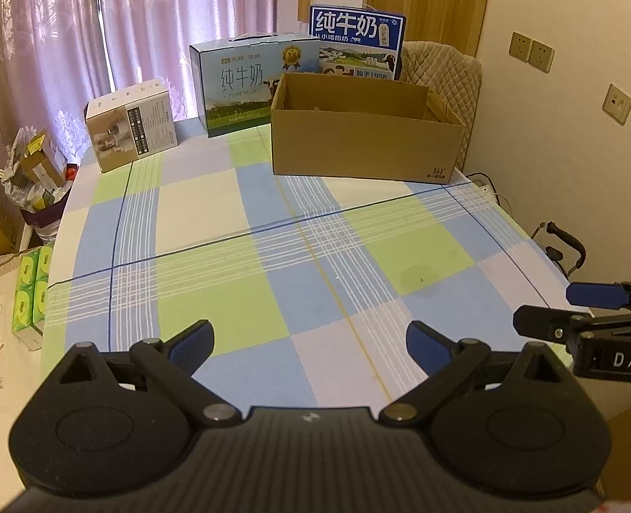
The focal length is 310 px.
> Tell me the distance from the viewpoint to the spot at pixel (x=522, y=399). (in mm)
55 millimetres
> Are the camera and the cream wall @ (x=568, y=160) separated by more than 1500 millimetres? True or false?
false
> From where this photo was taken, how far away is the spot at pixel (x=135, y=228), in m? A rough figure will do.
0.43 metres
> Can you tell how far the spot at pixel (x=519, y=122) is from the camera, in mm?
794 millimetres
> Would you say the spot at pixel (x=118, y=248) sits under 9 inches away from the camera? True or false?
false
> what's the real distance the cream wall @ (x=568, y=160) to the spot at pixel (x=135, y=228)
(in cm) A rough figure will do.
111 centimetres
